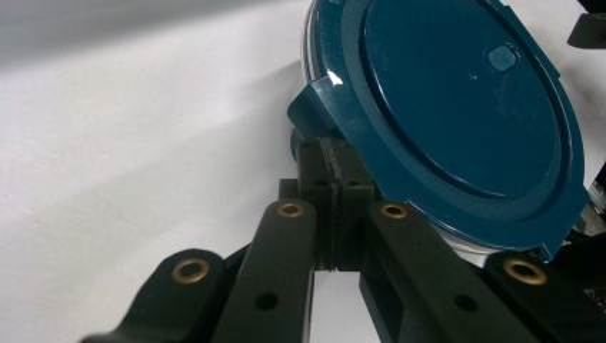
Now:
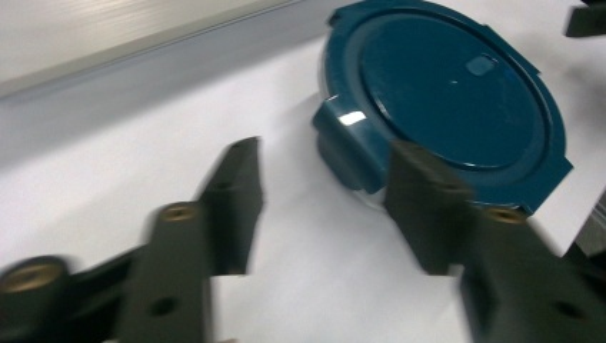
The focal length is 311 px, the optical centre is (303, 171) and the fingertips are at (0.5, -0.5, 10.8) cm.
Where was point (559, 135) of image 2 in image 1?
[578, 159]
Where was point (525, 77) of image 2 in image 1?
[546, 82]
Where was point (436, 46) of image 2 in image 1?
[454, 24]
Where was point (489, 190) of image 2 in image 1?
[501, 226]
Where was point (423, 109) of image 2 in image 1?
[436, 110]
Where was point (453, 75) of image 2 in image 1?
[472, 66]
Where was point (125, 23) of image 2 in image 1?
out of view
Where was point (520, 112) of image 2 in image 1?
[541, 125]
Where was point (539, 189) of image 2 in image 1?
[557, 227]
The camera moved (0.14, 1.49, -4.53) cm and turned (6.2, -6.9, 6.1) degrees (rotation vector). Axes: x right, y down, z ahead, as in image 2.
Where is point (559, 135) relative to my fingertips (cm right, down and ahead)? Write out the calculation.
In image 1: (578, 159)
Lens distortion: small
Corrected for the turn = (578, 159) rotated by (-6.2, 6.9, -6.1) degrees = (650, 158)
Disparity in x = 650 - 559 = 91 px
Pixels from centre = 650 - 303 = 347 px
Depth = (focal length × move right - pixels from centre × move ahead) / disparity = (311 × 0.14 - 347 × (-4.53)) / 91 = (43.54 - (-1571.91)) / 91 = 1615.45 / 91 = 17.8 cm
Right of the camera ≈ 14.9 cm
Down from the camera ≈ -2.1 cm
Offset = (right, down, depth) - fingertips = (14.9, -2.1, 17.8) - (0.5, -0.5, 10.8) = (14.4, -1.6, 7.0) cm
Between the fingers? no
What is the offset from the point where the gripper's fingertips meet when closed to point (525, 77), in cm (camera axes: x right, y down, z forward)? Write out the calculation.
In image 1: (546, 82)
Lens distortion: small
Corrected for the turn = (546, 82) rotated by (-6.2, 6.9, -6.1) degrees = (593, 81)
Disparity in x = 593 - 525 = 68 px
Pixels from centre = 593 - 303 = 290 px
Depth = (focal length × move right - pixels from centre × move ahead) / disparity = (311 × 0.14 - 290 × (-4.53)) / 68 = (43.54 - (-1313.7)) / 68 = 1357.24 / 68 = 20.0 cm
Right of the camera ≈ 14.5 cm
Down from the camera ≈ -6.1 cm
Offset = (right, down, depth) - fingertips = (14.5, -6.1, 20.0) - (0.5, -0.5, 10.8) = (14.0, -5.6, 9.2) cm
Between the fingers? no
